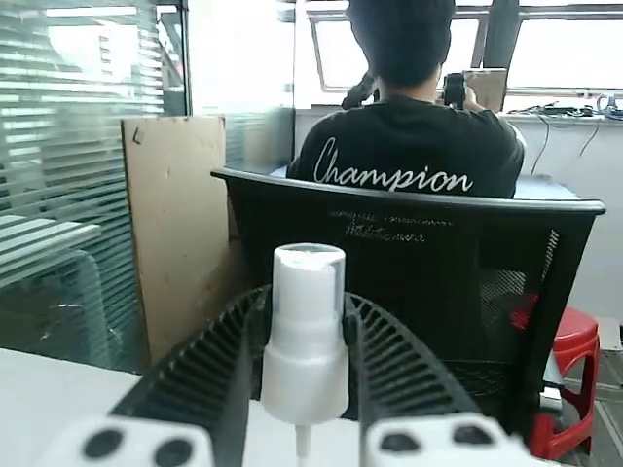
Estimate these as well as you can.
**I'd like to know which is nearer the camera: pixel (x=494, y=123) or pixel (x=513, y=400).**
pixel (x=513, y=400)

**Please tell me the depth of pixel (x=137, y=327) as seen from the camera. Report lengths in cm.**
roughly 113.5 centimetres

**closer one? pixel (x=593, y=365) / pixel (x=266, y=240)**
pixel (x=266, y=240)

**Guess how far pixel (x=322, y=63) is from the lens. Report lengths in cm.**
roughly 220.9 centimetres

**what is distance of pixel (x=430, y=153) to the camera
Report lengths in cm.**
roughly 79.8 centimetres

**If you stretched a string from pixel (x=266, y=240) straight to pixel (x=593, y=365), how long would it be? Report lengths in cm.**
roughly 110.2 centimetres

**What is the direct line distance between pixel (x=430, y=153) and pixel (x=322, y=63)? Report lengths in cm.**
roughly 159.0 centimetres

